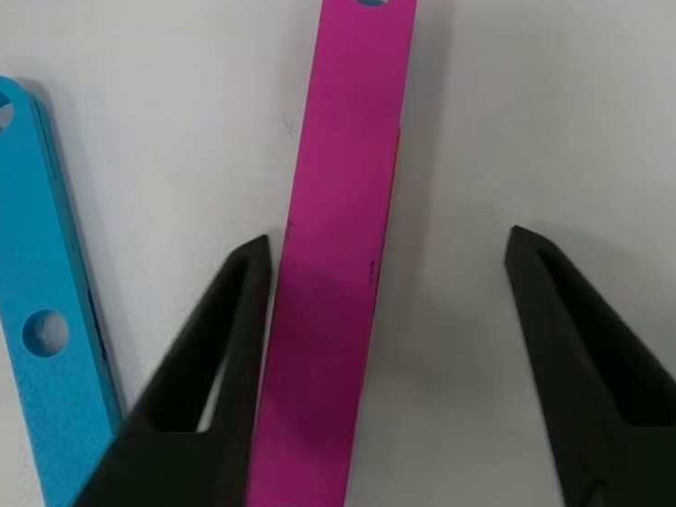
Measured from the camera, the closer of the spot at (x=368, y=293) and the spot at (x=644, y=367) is the spot at (x=644, y=367).
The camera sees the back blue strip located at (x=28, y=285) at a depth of 12.7 centimeters.
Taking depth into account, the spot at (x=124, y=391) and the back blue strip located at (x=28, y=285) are 3.0 centimeters apart.
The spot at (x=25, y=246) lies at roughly 12.8 centimeters from the camera.
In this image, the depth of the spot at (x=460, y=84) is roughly 13.4 centimeters.
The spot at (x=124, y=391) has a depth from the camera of 13.0 centimeters.
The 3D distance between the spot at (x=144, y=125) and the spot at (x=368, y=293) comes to 6.6 centimeters.
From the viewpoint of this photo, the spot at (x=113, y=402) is 12.7 centimeters away.
